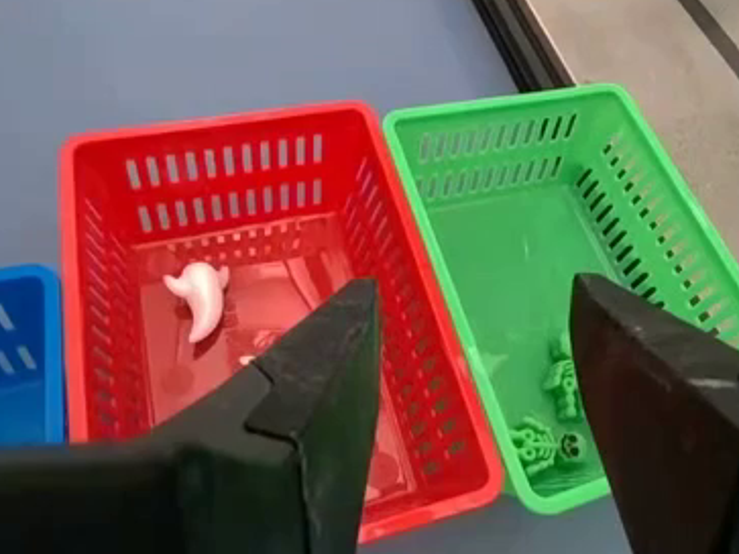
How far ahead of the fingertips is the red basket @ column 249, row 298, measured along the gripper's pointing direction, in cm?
Roughly 14.1 cm

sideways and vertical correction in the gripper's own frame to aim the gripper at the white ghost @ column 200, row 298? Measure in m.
Left by 0.089 m; down by 0.065 m

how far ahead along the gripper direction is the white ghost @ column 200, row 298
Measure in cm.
Roughly 12.7 cm

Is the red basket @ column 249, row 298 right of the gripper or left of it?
Left

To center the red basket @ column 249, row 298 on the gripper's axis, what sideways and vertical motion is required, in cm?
Left by 7.4 cm; down by 7.3 cm

